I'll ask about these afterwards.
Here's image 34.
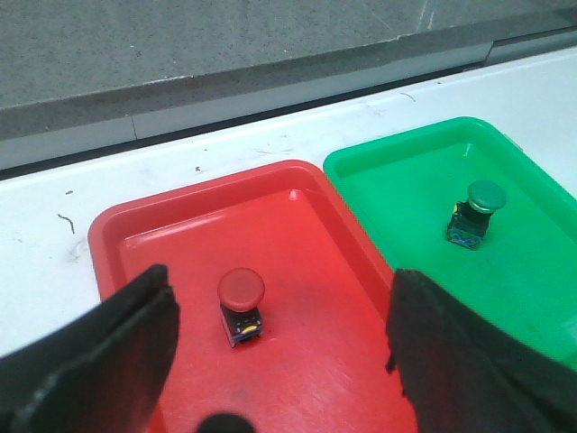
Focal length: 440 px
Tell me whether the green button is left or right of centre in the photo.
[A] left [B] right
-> B
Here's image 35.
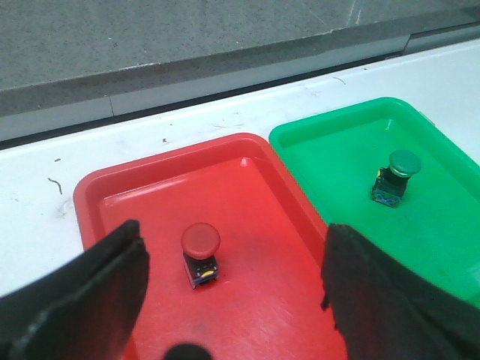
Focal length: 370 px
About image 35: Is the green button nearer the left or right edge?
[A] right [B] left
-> A
